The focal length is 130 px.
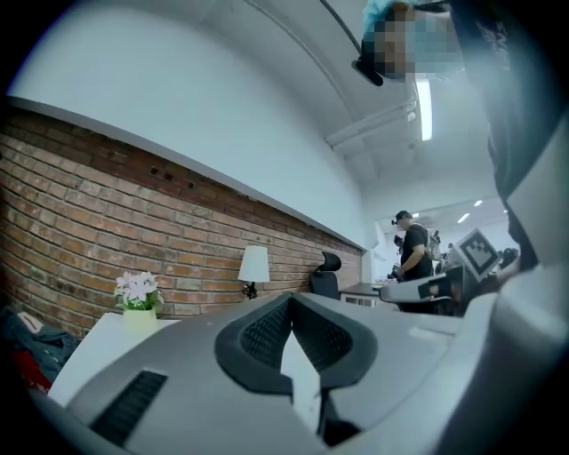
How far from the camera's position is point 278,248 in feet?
3.129

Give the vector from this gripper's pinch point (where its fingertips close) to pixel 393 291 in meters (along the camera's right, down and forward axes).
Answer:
(0.139, 0.033, 0.035)

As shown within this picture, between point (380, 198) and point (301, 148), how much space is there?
254.5 centimetres

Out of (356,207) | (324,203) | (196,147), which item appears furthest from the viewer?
(356,207)

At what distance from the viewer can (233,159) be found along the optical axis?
624mm

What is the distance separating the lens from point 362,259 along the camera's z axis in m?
2.609

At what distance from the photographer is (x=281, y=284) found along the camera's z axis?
91.5cm

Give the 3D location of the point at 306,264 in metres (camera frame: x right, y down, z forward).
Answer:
(0.183, 0.326, 1.161)

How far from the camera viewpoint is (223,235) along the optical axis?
2.232ft

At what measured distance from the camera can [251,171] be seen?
27.62 inches

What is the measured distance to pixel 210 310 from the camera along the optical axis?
550mm

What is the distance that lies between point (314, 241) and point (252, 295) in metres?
0.835

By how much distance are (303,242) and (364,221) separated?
2.163 meters

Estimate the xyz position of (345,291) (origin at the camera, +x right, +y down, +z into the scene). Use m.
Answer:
(0.766, 0.815, 1.549)

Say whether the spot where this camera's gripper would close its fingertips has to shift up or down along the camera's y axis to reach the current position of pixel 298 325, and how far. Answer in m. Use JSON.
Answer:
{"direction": "down", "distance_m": 0.027}

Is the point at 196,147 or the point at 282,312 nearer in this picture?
the point at 282,312

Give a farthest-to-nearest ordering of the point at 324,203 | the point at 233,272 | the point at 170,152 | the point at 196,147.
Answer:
the point at 324,203 > the point at 233,272 > the point at 196,147 > the point at 170,152

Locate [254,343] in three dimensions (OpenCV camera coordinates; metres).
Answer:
(-0.019, 0.071, 0.066)

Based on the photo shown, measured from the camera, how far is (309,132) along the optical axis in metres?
1.390

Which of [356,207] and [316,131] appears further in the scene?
[356,207]

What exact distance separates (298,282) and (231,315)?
1.057 m

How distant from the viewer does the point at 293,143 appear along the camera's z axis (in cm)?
107.8

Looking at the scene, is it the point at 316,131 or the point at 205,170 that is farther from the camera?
the point at 316,131

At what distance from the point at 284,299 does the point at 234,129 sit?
87.5 centimetres

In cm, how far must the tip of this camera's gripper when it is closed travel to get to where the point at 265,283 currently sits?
78.5

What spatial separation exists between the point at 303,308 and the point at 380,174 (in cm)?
385.3

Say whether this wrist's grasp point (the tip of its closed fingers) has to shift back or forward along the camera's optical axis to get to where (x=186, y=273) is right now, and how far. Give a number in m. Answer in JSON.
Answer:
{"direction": "forward", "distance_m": 0.404}
